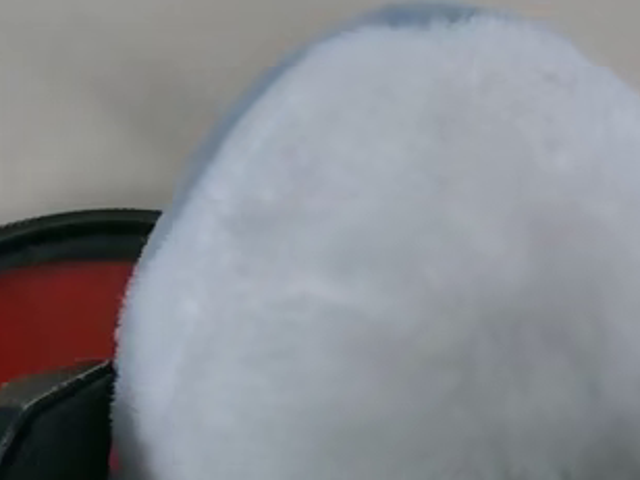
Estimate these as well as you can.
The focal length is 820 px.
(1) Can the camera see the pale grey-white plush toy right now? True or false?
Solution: true
